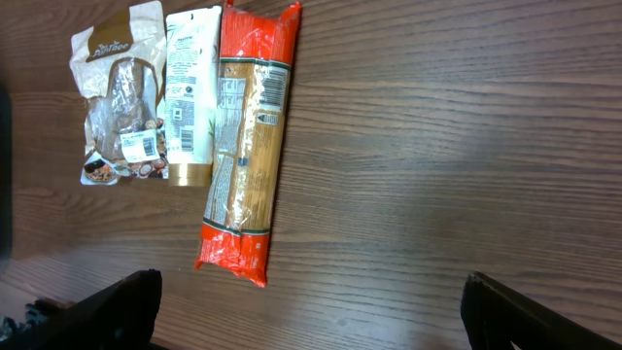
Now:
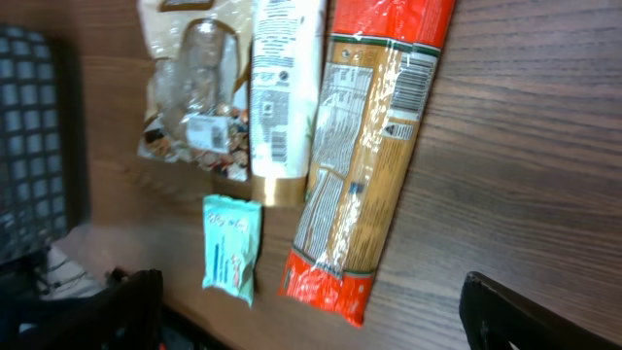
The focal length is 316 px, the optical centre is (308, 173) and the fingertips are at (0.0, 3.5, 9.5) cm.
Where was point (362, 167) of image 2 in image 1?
[244, 145]
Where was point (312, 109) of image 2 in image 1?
[212, 114]
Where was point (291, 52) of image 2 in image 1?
[193, 73]
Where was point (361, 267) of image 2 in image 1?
[255, 227]
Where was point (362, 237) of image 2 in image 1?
[252, 201]
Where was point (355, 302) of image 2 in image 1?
[255, 258]
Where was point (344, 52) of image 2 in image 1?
[227, 69]
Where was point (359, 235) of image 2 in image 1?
[249, 200]
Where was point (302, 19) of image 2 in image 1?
[201, 50]
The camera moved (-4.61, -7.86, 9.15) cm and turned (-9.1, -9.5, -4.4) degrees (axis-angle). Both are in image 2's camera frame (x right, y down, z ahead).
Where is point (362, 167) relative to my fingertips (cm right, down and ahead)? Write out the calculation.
Same point in image 1: (244, 145)
Lens distortion: small
Corrected for the turn = (244, 145) rotated by (9.1, 9.5, 4.4) degrees = (301, 91)
Shift in y = 91 - 167 = -76 px
Pixels from centre = 91 - 173 = -82 px
Depth = (focal length * move down - pixels from centre * move ahead) / shift = (316 * (-7.86) - (-82) * 9.15) / (-76) = (-2483.76 - (-750.3)) / (-76) = -1733.46 / (-76) = 22.8 cm
Right of the camera = (x - centre x) * depth / focal length = (362 - 308) * 22.8 / 316 = 3.9 cm
Down from the camera = (y - centre y) * depth / focal length = (167 - 173) * 22.8 / 316 = -0.4 cm
From the fingertips = (right, down, depth) - fingertips = (3.9, -0.4, 22.8) - (0.0, 3.5, 9.5) = (3.9, -3.9, 13.3) cm
If I closed now, would that point be between the fingertips? no
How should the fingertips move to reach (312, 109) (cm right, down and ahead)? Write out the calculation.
Same point in image 1: (212, 114)
Lens distortion: small
Corrected for the turn = (212, 114) rotated by (9.1, 9.5, 4.4) degrees = (271, 58)
Shift in y = 58 - 109 = -51 px
Pixels from centre = 58 - 173 = -115 px
Depth = (focal length * move down - pixels from centre * move ahead) / shift = (316 * (-7.86) - (-115) * 9.15) / (-51) = (-2483.76 - (-1052.25)) / (-51) = -1431.51 / (-51) = 28.1 cm
Right of the camera = (x - centre x) * depth / focal length = (312 - 308) * 28.1 / 316 = 0.4 cm
Down from the camera = (y - centre y) * depth / focal length = (109 - 173) * 28.1 / 316 = -5.7 cm
From the fingertips = (right, down, depth) - fingertips = (0.4, -5.7, 28.1) - (0.0, 3.5, 9.5) = (0.4, -9.2, 18.6) cm
If I closed now, would that point be between the fingertips? no
